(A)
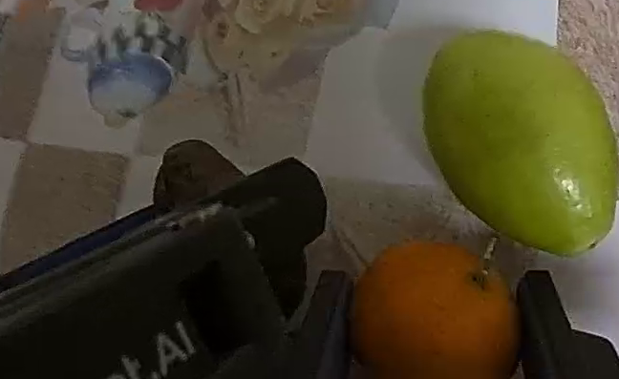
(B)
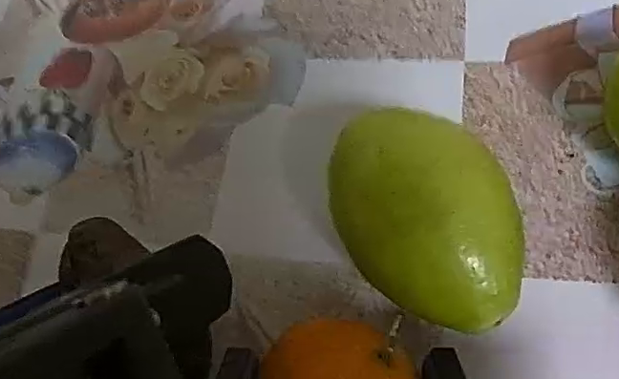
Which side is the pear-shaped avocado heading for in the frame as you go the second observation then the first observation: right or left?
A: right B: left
A
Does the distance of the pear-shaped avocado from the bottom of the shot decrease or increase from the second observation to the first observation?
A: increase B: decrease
A
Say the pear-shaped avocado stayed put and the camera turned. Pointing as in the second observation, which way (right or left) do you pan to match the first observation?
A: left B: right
A
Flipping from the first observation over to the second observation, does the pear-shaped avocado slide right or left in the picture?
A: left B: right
A
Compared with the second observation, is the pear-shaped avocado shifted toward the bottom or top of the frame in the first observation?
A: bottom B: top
B
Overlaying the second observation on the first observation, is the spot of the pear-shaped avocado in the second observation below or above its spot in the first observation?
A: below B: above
A
